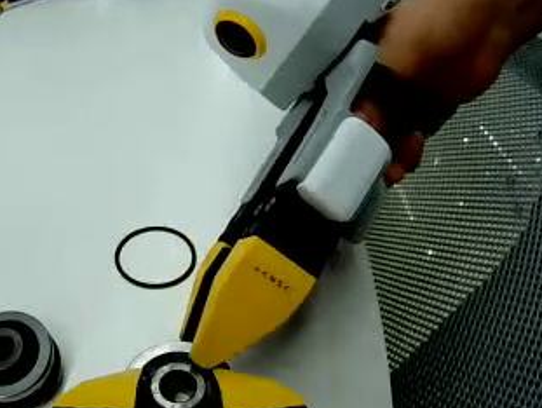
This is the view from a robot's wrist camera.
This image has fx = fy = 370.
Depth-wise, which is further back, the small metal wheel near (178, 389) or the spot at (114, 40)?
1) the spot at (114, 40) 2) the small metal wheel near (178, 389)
1) the spot at (114, 40)
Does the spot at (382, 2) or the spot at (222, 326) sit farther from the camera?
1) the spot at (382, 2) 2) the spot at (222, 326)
1) the spot at (382, 2)
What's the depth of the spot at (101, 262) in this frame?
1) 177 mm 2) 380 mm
1) 177 mm
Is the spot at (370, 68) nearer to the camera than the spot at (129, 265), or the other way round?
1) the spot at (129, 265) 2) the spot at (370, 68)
2) the spot at (370, 68)
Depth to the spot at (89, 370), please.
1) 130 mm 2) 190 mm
1) 130 mm
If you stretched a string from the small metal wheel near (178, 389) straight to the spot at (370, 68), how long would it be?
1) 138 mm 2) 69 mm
1) 138 mm
